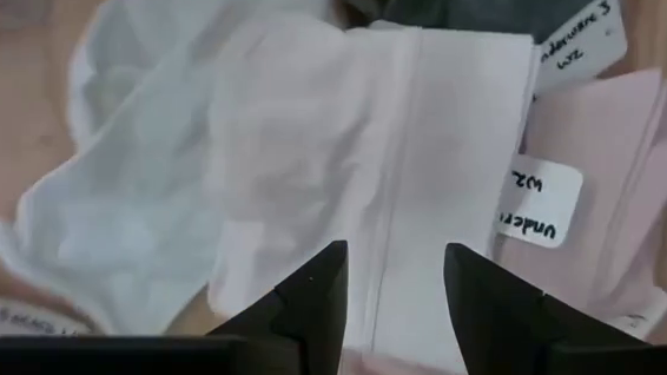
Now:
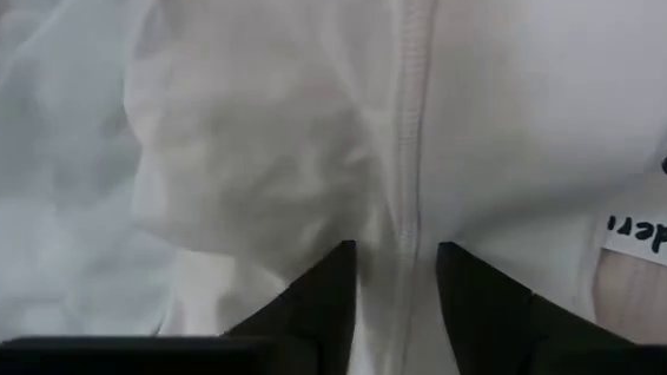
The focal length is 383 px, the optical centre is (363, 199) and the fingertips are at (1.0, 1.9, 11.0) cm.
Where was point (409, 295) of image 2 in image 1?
[382, 262]
